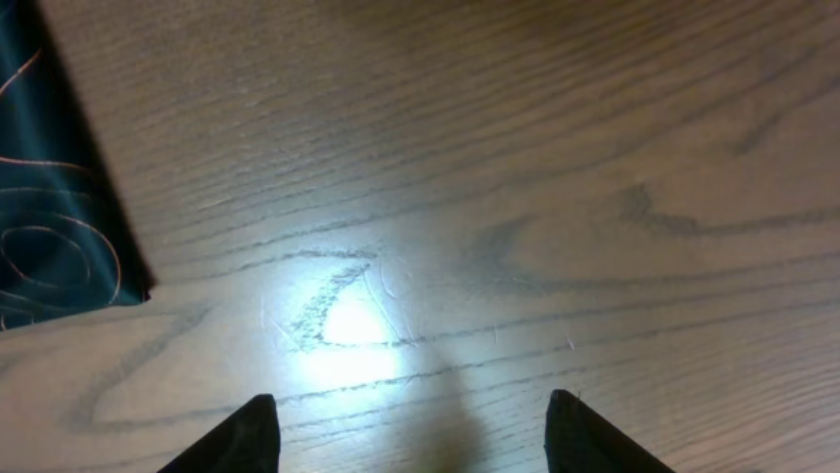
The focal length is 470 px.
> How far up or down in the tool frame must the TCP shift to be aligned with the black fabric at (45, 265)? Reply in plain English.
Move 2.4 cm down.
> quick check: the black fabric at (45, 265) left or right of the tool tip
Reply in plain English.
The answer is left.
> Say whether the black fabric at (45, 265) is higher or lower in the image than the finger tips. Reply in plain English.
The black fabric at (45, 265) is higher in the image.
